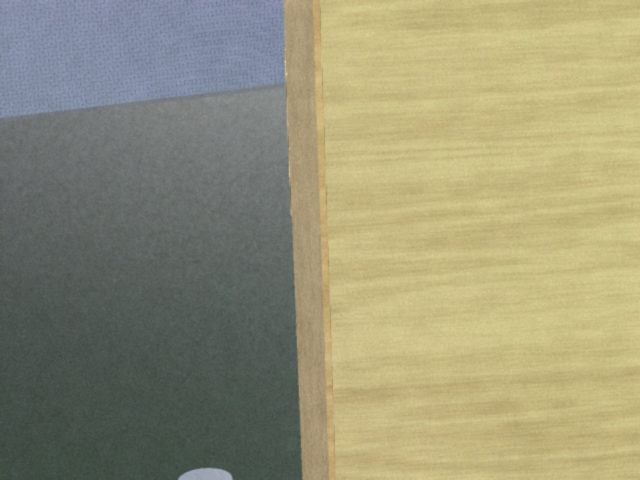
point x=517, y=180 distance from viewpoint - 95.7cm
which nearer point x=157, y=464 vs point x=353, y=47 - point x=353, y=47
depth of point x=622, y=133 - 95.6cm
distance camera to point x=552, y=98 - 94.5cm
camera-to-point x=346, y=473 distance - 100.0cm
